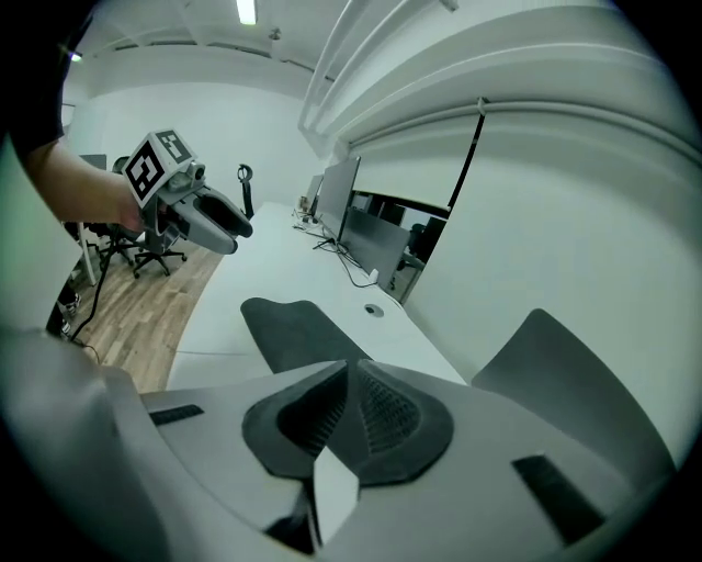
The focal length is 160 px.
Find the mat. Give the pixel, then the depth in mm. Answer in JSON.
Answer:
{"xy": [291, 328], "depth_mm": 340}

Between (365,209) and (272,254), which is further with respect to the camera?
(365,209)

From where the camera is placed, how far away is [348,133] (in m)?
1.537

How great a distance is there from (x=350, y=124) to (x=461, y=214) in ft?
5.459

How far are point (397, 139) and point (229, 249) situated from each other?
1.475m

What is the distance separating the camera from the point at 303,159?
7.631 ft

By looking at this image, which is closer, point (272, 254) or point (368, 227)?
point (272, 254)

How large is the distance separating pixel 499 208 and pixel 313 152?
2.876 meters

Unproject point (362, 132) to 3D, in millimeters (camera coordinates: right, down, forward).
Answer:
(104, -1542, 1403)

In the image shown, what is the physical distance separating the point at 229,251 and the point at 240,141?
3036mm

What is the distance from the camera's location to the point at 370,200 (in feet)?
4.724

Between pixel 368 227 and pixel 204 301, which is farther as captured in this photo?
pixel 368 227

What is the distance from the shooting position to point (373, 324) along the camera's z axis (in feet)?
1.506

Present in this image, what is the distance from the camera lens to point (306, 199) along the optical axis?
1937 mm

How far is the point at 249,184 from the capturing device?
1336mm

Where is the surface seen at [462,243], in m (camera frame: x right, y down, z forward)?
(0.473, -0.155, 0.631)

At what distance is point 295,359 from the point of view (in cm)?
27.8

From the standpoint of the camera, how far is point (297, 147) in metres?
2.208
